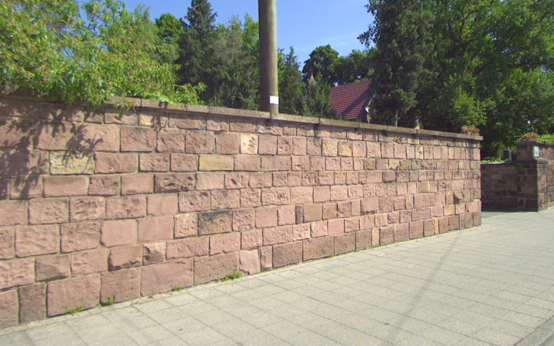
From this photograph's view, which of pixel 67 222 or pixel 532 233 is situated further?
pixel 532 233

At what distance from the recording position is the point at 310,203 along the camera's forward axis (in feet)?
19.1

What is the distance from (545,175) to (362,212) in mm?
9343

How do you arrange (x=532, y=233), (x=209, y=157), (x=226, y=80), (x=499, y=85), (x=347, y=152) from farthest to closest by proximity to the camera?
1. (x=499, y=85)
2. (x=226, y=80)
3. (x=532, y=233)
4. (x=347, y=152)
5. (x=209, y=157)

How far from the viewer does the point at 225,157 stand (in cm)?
486

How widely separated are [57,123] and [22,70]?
520 millimetres

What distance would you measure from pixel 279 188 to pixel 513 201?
1111cm

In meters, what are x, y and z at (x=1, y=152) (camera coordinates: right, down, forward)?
(-2.28, -0.17, 3.42)

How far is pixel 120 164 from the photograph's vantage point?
4045 millimetres

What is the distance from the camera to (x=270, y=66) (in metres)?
7.03

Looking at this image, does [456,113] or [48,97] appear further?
[456,113]

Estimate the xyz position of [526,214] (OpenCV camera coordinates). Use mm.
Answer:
(6985, 1120, 11764)

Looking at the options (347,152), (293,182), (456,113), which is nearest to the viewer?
(293,182)

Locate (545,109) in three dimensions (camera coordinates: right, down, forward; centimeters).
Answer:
(1909, -437, 2972)

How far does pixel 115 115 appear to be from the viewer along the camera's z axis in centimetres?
399

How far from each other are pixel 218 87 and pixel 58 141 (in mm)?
22363

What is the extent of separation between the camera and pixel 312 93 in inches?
1180

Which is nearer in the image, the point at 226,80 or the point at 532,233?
the point at 532,233

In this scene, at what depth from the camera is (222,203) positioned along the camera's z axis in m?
4.84

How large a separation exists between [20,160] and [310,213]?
358 centimetres

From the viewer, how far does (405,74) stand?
17.6 m

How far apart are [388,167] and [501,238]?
2569 mm

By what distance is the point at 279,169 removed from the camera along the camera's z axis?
5416 millimetres
